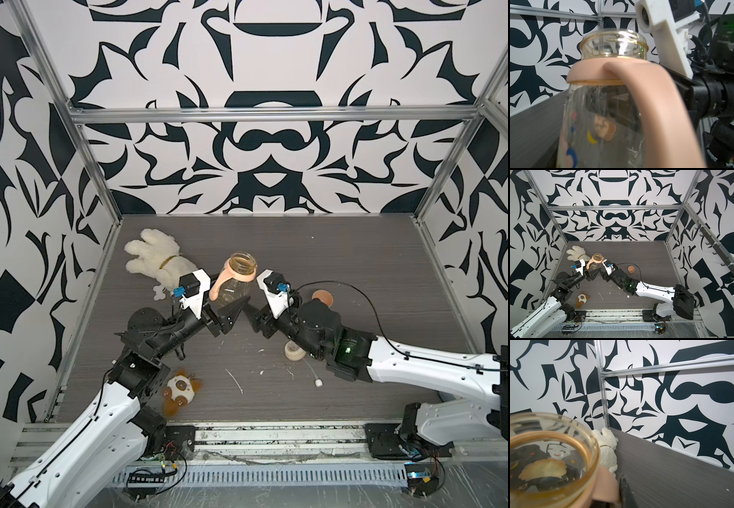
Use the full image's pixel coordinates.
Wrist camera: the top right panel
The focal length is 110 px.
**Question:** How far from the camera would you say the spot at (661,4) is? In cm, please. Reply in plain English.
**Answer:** Measured from the camera, the spot at (661,4) is 10.1 cm away.

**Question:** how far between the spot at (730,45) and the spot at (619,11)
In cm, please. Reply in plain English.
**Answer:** The distance from the spot at (730,45) to the spot at (619,11) is 75.8 cm.

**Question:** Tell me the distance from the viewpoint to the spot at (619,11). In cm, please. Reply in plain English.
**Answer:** The spot at (619,11) sits 74.5 cm from the camera.

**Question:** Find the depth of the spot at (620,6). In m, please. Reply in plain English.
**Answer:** The estimated depth of the spot at (620,6) from the camera is 0.729 m.

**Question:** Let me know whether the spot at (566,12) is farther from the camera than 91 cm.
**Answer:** Nope.

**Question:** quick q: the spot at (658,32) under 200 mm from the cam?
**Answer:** Yep.

